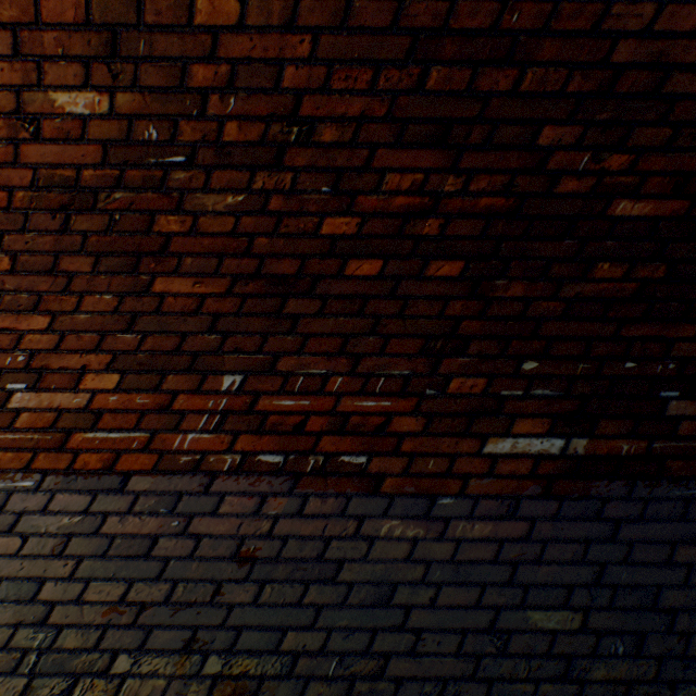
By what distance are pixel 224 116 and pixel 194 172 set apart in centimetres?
24

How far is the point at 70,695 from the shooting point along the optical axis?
1316 mm

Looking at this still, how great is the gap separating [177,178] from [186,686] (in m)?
1.98

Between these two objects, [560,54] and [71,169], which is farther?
[71,169]

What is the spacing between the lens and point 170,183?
1414 mm

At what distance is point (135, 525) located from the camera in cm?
142

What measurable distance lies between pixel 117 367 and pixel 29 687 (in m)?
1.24

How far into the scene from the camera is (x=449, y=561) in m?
1.40

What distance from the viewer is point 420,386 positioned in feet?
4.90

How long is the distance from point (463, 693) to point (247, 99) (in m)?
2.39

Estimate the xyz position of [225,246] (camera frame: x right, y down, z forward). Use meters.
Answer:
(-0.52, -0.43, 1.48)

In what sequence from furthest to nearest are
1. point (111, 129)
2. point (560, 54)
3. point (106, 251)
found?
point (106, 251)
point (111, 129)
point (560, 54)

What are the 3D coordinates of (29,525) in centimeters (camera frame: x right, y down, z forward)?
(-130, 72, 142)

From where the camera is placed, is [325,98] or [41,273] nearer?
[325,98]

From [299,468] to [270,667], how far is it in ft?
2.42

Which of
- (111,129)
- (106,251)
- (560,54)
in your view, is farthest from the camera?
(106,251)

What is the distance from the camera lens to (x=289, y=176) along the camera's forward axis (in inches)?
55.4

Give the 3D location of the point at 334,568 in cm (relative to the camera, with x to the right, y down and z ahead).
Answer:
(-5, 88, 139)

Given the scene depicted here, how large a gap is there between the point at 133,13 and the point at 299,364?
1.36m

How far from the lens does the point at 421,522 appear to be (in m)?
1.42

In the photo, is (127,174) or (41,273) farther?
(41,273)

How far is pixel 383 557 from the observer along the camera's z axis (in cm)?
140

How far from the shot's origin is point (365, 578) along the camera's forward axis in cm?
139
